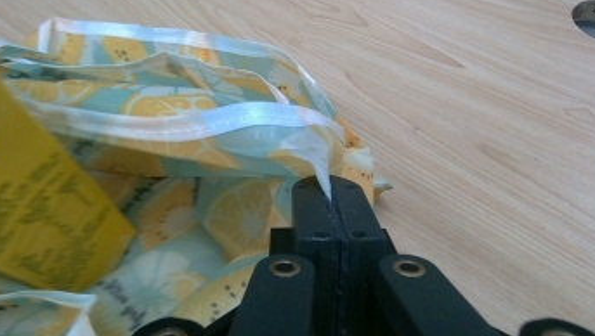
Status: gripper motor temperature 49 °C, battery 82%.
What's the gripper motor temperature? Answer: 49 °C
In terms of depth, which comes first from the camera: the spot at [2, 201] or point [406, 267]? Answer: Looking at the spot at [2, 201] and point [406, 267], what sits nearer the lens is point [406, 267].
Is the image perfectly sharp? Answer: No, it looks somewhat soft and grainy.
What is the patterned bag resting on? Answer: The patterned bag is resting on a light wood-grain surface.
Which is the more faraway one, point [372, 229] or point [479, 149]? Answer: Comparing how far point [372, 229] and point [479, 149] are from the camera, the farther is point [479, 149].
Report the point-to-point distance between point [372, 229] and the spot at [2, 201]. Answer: Point [372, 229] and the spot at [2, 201] sit about 10.8 centimeters from each other.
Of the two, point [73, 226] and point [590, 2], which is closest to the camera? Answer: Out of point [73, 226] and point [590, 2], closest to the camera is point [73, 226].
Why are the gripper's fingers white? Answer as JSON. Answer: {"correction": "The gripper's fingers are black, not white."}
